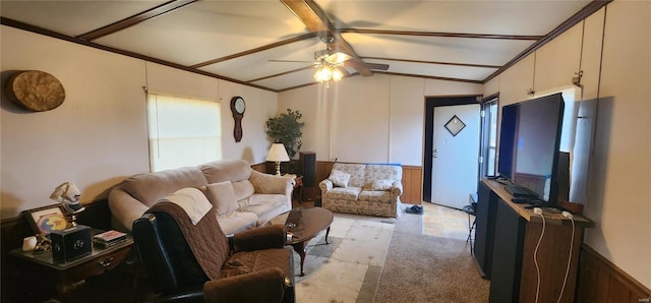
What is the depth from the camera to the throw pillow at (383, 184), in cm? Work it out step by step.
Opposite edges: (370, 185), (393, 185)
Actual size across the view ≈ 38.4 cm
Size in the image = 393 - 370 = 23 px
Focal length ≈ 280 px
Depth = focal length * actual size / size in the image = 280 * 38.4 / 23 = 467.5 cm
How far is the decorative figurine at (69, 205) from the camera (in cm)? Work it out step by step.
Opposite edges: (53, 191), (77, 224)
Actual size across the view ≈ 31.3 cm
Size in the image = sqrt((77 - 53)^2 + (224 - 191)^2) = 41 px
Depth = focal length * actual size / size in the image = 280 * 31.3 / 41 = 213.8 cm
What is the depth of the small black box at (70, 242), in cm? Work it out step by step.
Opposite edges: (50, 244), (92, 244)
Actual size across the view ≈ 27.5 cm
Size in the image = 92 - 50 = 42 px
Depth = focal length * actual size / size in the image = 280 * 27.5 / 42 = 183.3 cm
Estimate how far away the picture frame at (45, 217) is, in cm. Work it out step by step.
Opposite edges: (29, 224), (65, 213)
Actual size across the view ≈ 29.1 cm
Size in the image = sqrt((65 - 29)^2 + (224 - 213)^2) = 38 px
Depth = focal length * actual size / size in the image = 280 * 29.1 / 38 = 214.4 cm
